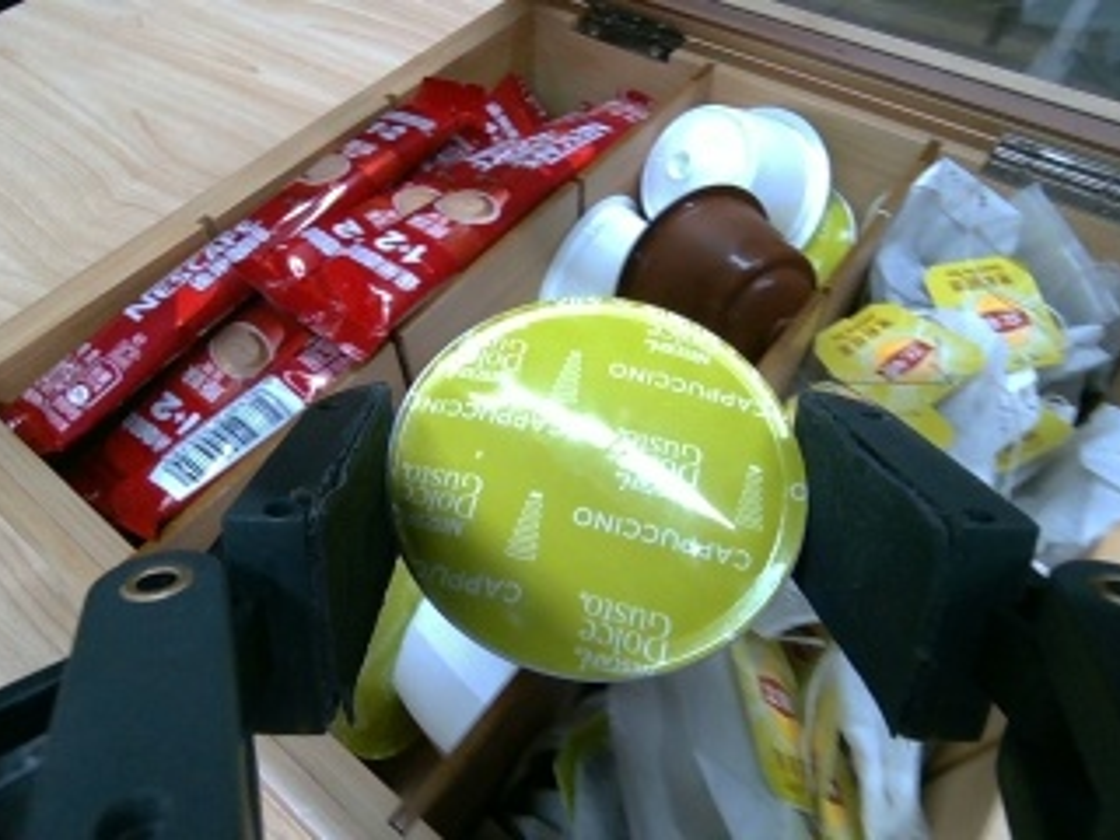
Operator: How far should the jaws open to grab the capsule @ (x=596, y=484)? Round it.
Robot: ~5 centimeters
Operator: what depth is the capsule @ (x=596, y=484) at
Round it.
Robot: ~8 centimeters
